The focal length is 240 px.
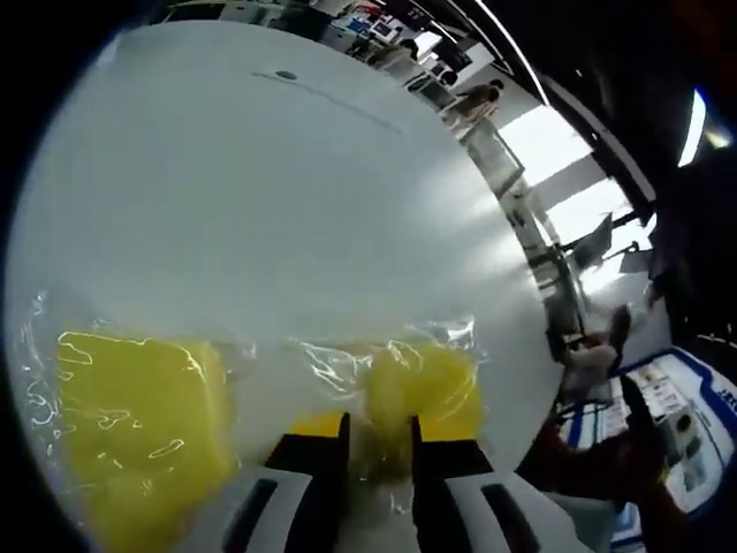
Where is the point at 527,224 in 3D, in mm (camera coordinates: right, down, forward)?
(1210, -607, 1678)

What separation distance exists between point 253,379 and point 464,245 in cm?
30.1

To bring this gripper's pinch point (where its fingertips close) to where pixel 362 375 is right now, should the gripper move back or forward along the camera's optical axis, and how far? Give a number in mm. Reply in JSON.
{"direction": "forward", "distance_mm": 23}

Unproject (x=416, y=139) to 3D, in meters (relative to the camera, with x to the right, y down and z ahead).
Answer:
(0.065, -0.291, 0.378)

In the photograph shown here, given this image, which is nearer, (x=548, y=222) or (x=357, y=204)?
(x=357, y=204)

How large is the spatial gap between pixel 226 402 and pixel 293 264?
0.090 metres

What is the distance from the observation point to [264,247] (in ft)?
0.443

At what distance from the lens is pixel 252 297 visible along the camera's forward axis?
121 mm

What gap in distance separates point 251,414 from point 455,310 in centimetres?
20.8

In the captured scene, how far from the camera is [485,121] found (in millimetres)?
911

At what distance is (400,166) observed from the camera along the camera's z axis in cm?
28.7

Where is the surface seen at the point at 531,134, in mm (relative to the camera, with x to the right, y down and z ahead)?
(2608, -2834, 2899)

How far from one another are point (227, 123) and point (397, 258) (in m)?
0.200

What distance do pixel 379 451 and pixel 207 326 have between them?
0.123 meters

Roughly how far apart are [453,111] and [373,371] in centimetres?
313.4

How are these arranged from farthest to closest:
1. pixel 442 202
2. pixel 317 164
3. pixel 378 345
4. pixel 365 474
1. pixel 442 202
2. pixel 317 164
3. pixel 378 345
4. pixel 365 474

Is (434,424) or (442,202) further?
(442,202)

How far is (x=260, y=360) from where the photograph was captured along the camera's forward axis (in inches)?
4.44

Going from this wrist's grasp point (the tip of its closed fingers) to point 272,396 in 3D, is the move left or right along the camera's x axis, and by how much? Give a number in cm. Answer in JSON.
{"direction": "left", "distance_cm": 5.3}

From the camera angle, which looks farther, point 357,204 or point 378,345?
point 357,204

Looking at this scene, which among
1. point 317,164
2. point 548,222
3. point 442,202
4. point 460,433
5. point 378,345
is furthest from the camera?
point 548,222

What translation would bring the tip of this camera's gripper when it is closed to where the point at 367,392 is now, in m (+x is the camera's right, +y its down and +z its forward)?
(-0.005, 0.008, 0.020)

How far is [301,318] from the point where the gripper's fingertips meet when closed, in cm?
5.9

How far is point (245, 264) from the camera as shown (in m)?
0.124

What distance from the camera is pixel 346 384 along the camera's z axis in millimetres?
138

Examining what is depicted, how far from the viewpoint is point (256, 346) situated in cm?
11.4

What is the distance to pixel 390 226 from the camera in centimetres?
22.3
